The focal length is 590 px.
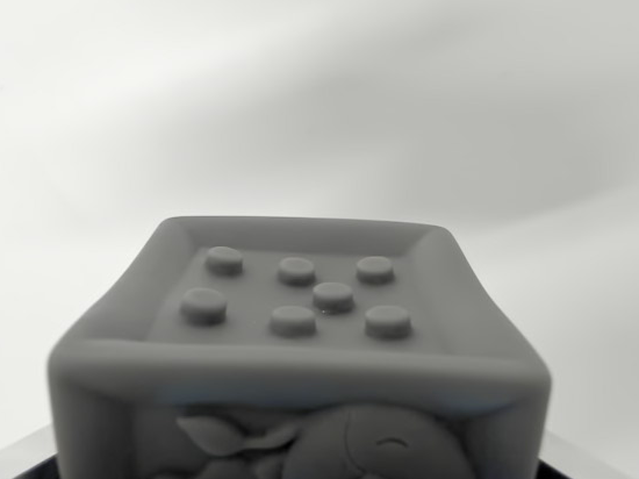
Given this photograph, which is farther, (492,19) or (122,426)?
(492,19)

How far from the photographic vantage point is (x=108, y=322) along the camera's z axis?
7.4cm

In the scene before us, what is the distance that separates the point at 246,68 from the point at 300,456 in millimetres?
162

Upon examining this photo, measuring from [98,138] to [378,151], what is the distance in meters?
0.102

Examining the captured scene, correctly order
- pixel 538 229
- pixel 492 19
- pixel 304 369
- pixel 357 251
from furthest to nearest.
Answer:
pixel 538 229 > pixel 492 19 > pixel 357 251 > pixel 304 369

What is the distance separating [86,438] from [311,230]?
0.160ft

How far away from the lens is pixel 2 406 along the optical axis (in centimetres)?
24.8

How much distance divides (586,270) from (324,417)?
192 mm

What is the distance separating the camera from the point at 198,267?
0.093 meters

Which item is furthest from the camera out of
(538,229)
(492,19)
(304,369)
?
(538,229)

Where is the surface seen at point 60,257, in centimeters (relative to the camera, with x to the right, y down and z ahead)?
(-10.0, 0.7, 22.8)

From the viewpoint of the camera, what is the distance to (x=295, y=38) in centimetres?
20.3

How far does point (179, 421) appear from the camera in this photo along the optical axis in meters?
0.070

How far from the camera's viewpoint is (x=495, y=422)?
71mm

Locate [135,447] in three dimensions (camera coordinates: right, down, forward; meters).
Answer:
(-0.022, 0.025, 0.072)

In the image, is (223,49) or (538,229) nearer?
(223,49)

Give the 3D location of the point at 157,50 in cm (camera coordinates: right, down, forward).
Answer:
(-5.6, -6.6, 20.4)

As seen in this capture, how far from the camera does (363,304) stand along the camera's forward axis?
85mm

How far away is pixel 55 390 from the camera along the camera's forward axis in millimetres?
69

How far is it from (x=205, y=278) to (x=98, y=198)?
14.8cm

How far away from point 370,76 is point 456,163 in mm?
45

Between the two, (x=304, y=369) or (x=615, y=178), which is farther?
(x=615, y=178)

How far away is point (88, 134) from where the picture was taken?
0.213 metres
